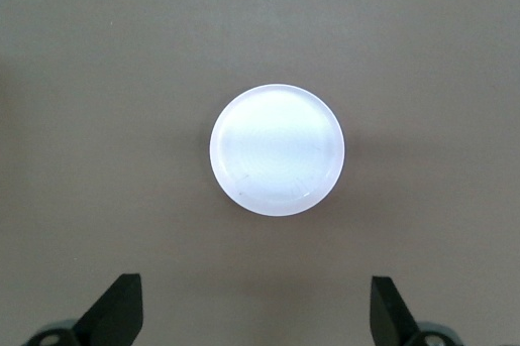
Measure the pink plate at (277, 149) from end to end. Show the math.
Real span ≈ 18.6 cm
Opposite edges: (229, 197), (324, 103)
Apparent span = √((324 - 229)² + (197 - 103)²) = 134 px
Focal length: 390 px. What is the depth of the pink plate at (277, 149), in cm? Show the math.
Depth = focal length · real span / apparent span = 390 · 18.6 / 134 = 54.1 cm
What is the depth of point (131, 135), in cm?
54.7
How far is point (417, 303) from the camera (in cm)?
59.5
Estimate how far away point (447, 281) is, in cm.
58.9
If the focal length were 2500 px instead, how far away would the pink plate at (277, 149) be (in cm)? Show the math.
Depth = focal length · real span / apparent span = 2500 · 18.6 / 134 = 347.0 cm
